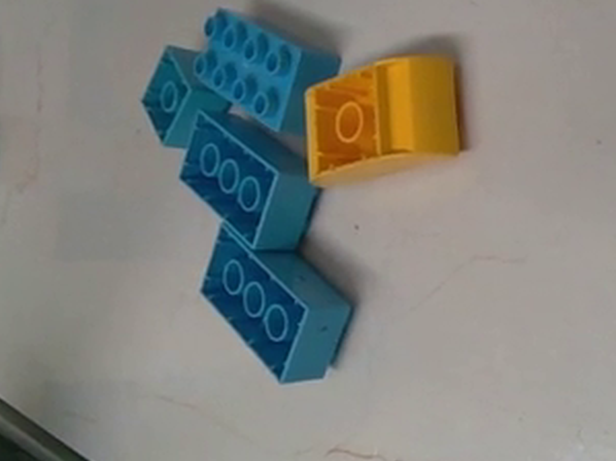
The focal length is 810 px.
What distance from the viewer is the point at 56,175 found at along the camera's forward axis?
51.3 cm

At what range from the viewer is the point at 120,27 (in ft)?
1.482

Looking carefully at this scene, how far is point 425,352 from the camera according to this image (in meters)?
0.264

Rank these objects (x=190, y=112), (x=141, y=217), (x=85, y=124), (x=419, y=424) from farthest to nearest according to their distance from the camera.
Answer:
(x=85, y=124) > (x=141, y=217) > (x=190, y=112) > (x=419, y=424)

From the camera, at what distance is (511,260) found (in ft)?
0.776

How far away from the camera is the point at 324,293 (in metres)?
0.290

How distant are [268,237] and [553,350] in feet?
0.392

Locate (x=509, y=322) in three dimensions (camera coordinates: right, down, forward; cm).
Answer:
(6.0, 2.7, 23.6)

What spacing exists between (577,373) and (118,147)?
0.301 meters

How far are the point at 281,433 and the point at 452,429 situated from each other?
9.3 cm

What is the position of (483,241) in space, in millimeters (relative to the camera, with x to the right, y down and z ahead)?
(54, 3, 246)

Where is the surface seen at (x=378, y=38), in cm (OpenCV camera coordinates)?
(2.5, -6.8, 28.8)

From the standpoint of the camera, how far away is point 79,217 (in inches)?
19.15

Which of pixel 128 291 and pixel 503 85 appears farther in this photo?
pixel 128 291

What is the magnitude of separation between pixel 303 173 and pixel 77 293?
23.2 cm

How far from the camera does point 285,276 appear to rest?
0.293 meters

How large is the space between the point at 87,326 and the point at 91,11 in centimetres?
17.8

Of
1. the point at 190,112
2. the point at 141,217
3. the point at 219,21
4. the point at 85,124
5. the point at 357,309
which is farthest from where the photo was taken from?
the point at 85,124

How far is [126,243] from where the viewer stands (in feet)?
1.438

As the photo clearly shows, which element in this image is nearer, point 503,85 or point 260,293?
point 503,85

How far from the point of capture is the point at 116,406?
442 millimetres

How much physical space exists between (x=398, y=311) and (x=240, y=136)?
96 mm

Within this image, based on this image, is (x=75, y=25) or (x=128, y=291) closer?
(x=128, y=291)
